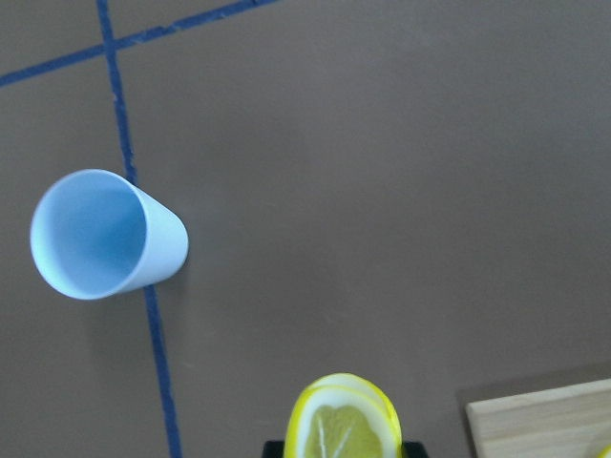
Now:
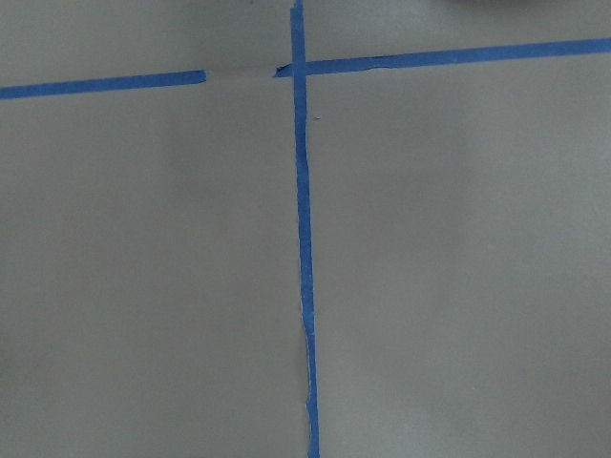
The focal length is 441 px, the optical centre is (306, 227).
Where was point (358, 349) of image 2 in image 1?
out of view
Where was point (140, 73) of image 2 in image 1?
out of view
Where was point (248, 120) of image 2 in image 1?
out of view
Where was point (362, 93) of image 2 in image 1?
out of view
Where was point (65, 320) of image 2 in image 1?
[390, 207]
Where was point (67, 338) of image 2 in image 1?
[396, 227]
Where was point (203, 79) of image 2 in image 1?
out of view
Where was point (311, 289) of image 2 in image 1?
out of view
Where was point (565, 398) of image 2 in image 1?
out of view
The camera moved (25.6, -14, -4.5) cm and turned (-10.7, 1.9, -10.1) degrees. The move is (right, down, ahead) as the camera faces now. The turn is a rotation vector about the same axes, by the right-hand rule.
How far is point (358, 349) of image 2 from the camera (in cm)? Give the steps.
Same point in image 1: out of view, so can't triangulate
Depth by eye ~ 33.8 cm
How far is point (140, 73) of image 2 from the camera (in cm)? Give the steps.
Same point in image 1: out of view, so can't triangulate
Depth by eye ~ 34.3 cm
